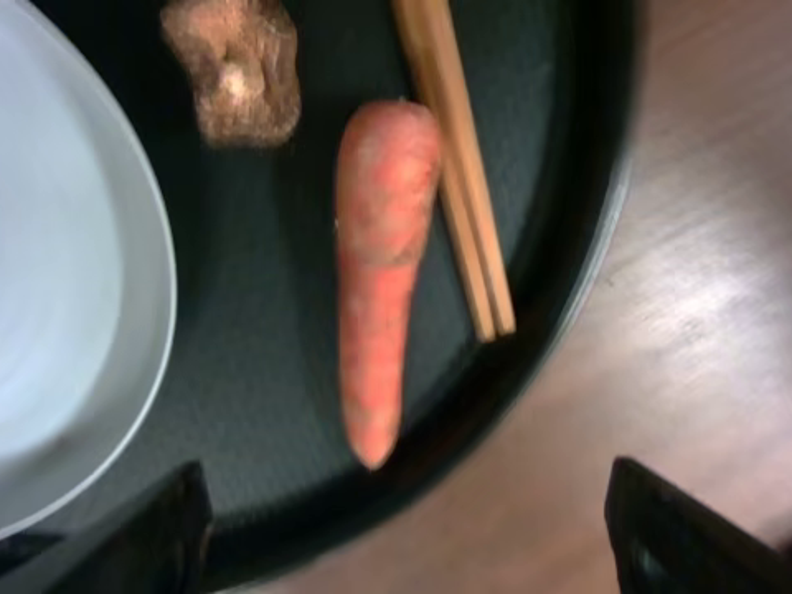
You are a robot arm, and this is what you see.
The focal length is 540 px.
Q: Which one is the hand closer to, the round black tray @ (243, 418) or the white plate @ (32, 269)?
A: Nearer: the round black tray
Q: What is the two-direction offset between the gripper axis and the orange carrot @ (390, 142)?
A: Move the gripper 6 millimetres left and 45 millimetres up.
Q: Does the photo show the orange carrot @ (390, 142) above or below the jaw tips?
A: The orange carrot @ (390, 142) appears above the jaw tips in the photo.
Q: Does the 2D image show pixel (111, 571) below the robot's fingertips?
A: Yes.
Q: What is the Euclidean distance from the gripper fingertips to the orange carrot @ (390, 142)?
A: 97 millimetres from the fingertips.
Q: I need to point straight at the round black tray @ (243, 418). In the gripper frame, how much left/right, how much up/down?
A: It's 61 millimetres left and 54 millimetres down.
